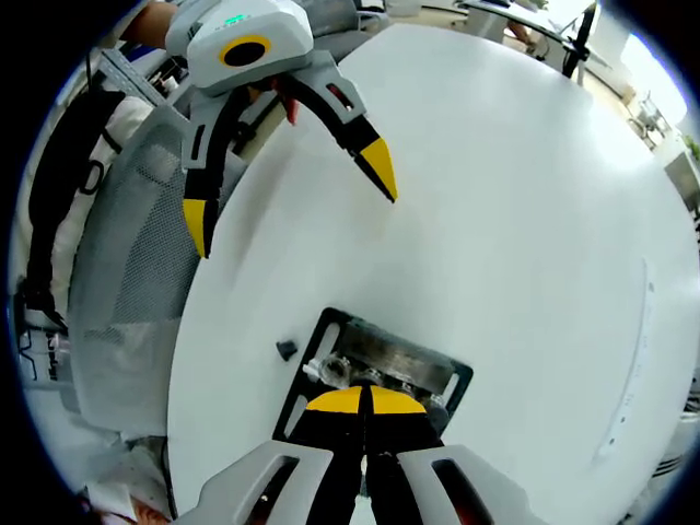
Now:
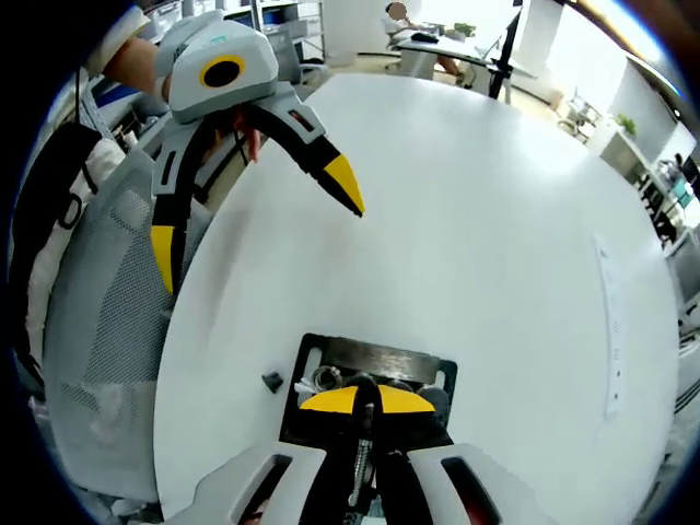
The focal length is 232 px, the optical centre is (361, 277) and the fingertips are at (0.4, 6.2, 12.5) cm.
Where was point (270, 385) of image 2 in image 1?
[283, 353]
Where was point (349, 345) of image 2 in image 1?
[365, 336]
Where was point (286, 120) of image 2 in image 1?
[323, 95]
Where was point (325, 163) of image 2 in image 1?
[362, 146]
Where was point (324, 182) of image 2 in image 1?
[360, 162]
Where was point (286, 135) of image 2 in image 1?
[323, 109]
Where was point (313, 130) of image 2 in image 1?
[352, 109]
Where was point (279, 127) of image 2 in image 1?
[316, 101]
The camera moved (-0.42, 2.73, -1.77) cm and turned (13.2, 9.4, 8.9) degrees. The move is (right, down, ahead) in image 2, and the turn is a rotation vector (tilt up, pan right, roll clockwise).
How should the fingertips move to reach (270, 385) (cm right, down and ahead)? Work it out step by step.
In image 1: (283, 353)
Lens distortion: too large to triangulate
Estimated depth ≈ 17.0 cm
Right of the camera ≈ -7.6 cm
Down from the camera ≈ 9.1 cm
Offset = (right, down, depth) - fingertips = (-7.6, 9.1, 17.0) - (0.4, 6.2, 12.5) = (-8.0, 2.9, 4.5) cm
Between the fingers? no
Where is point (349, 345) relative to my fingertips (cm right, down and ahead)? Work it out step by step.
In image 1: (365, 336)
Lens distortion: small
Corrected for the turn = (365, 336) rotated by (-13.2, -9.4, -8.9) degrees = (340, 400)
Disparity in y = 400 - 345 = 55 px
Pixels from centre = 400 - 277 = 123 px
Depth = (focal length × move down - pixels from centre × move ahead) / disparity = (232 × 2.73 - 123 × (-1.77)) / 55 = (633.36 - (-217.71)) / 55 = 851.07 / 55 = 15.5 cm
Right of the camera ≈ -0.8 cm
Down from the camera ≈ 4.7 cm
Offset = (right, down, depth) - fingertips = (-0.8, 4.7, 15.5) - (0.4, 6.2, 12.5) = (-1.2, -1.5, 3.0) cm
Between the fingers? no
